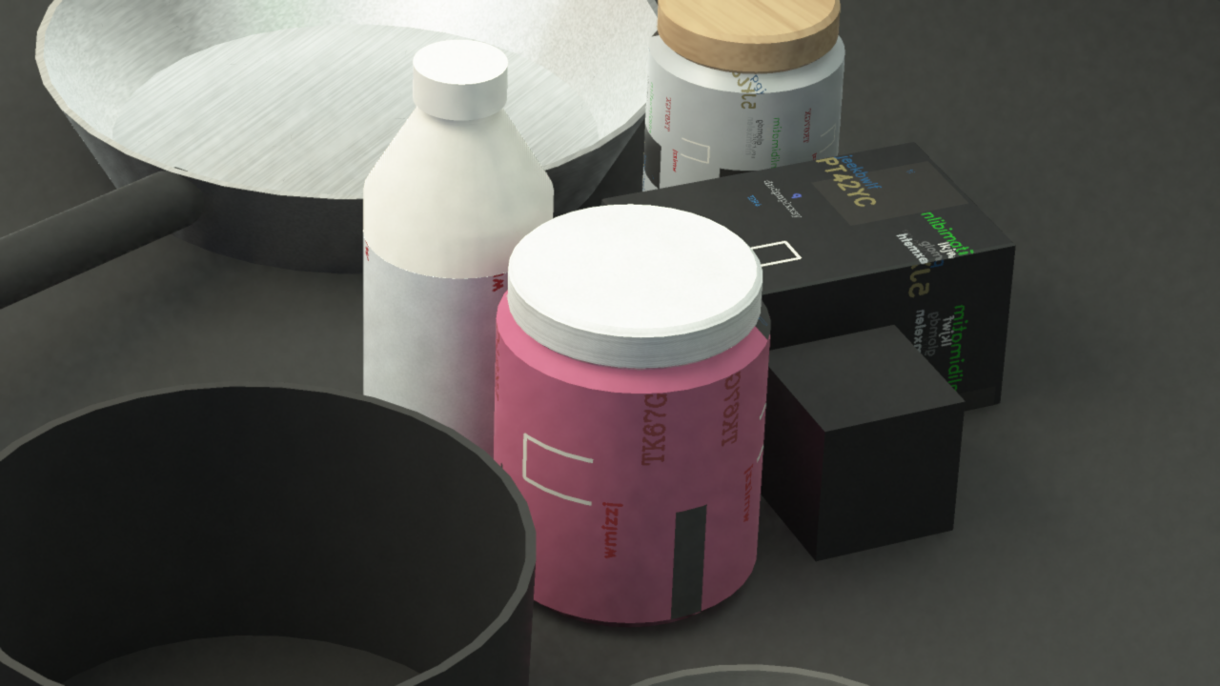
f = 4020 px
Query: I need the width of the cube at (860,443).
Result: 0.07 meters
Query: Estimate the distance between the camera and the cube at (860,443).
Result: 1.29 meters
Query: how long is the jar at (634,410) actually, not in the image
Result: 0.13 meters
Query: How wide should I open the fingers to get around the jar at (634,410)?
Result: 0.08 meters
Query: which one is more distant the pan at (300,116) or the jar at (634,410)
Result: the pan
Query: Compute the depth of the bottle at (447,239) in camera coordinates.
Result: 1.27 meters
